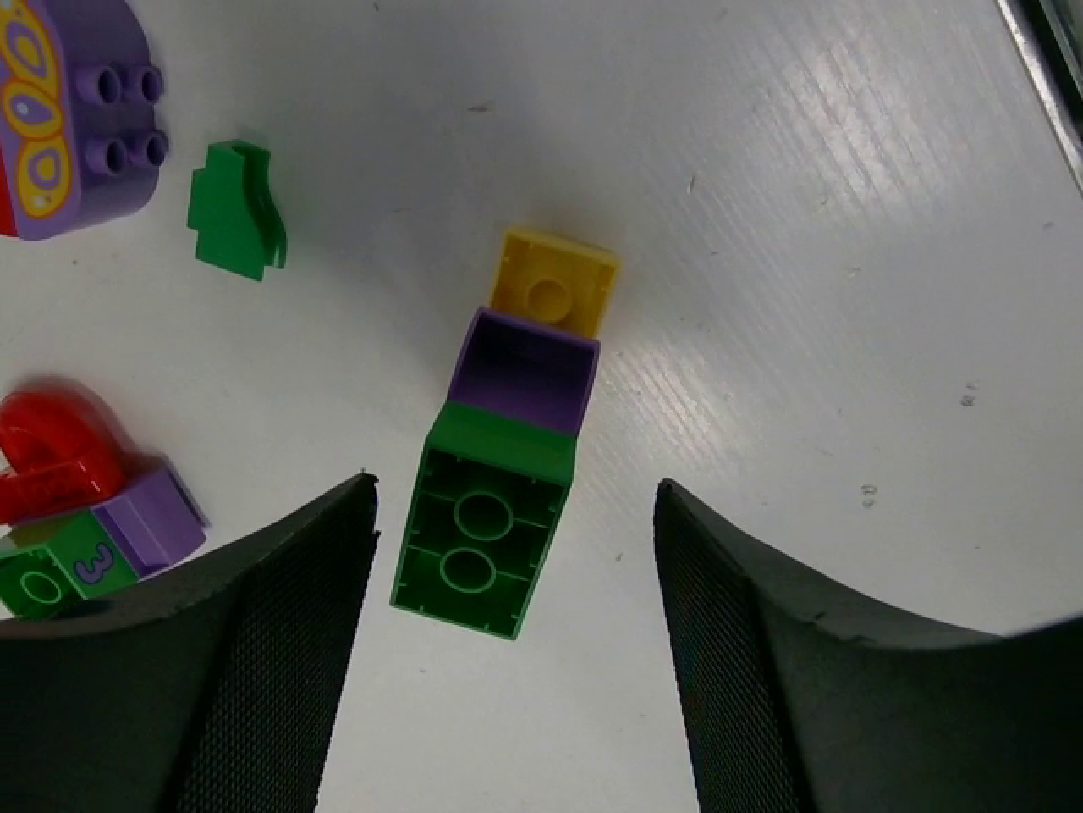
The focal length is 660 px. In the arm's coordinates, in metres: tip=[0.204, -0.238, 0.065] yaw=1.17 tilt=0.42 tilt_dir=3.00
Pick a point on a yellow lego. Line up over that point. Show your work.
Yellow lego: at (554, 280)
Where the gripper would land: (512, 489)
Gap right in the picture ≈ 0.003 m
Gap up in the picture ≈ 0.034 m
Picture right, in the arm's axes = (cos(yaw), sin(yaw)) = (cos(1.17), sin(1.17)) = (0.390, 0.921)
Picture up, in the arm's axes = (-sin(yaw), cos(yaw)) = (-0.921, 0.390)
Move = gap right × picture right + gap up × picture up = 0.003 × (0.390, 0.921) + 0.034 × (-0.921, 0.390) = (-0.030, 0.016) m
New position = tip + move = (0.204, -0.238) + (-0.030, 0.016) = (0.174, -0.222) m
Length of the move = √((-0.030)² + 0.016²) = 0.034 m
Lined up to begin with (within 0.02 m)? 0.034 ≥ 0.02, so no
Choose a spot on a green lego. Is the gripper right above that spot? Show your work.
Green lego: at (234, 219)
Where the gripper would land: (512, 489)
Gap right in the picture ≈ -0.083 m
Gap up in the picture ≈ 0.048 m
Picture right, in the arm's axes = (cos(yaw), sin(yaw)) = (cos(1.17), sin(1.17)) = (0.390, 0.921)
Picture up, in the arm's axes = (-sin(yaw), cos(yaw)) = (-0.921, 0.390)
Move = gap right × picture right + gap up × picture up = -0.083 × (0.390, 0.921) + 0.048 × (-0.921, 0.390) = (-0.077, -0.058) m
New position = tip + move = (0.204, -0.238) + (-0.077, -0.058) = (0.127, -0.296) m
Length of the move = √((-0.077)² + (-0.058)²) = 0.096 m
Lined up (within 0.02 m)? 0.096 ≥ 0.02, so no
